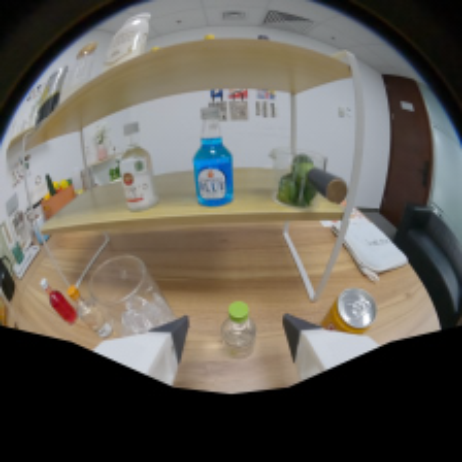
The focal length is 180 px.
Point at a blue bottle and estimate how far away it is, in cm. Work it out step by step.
Position in the image: (213, 161)
Edges: (194, 156), (232, 156)
Size in the image = 232 - 194 = 38 px
Real size ≈ 3.5 cm
Depth = focal length · real size / size in the image = 180 · 3.5 / 38 = 16.6 cm
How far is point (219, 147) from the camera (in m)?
0.16
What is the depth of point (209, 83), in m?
0.20
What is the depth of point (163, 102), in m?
1.43
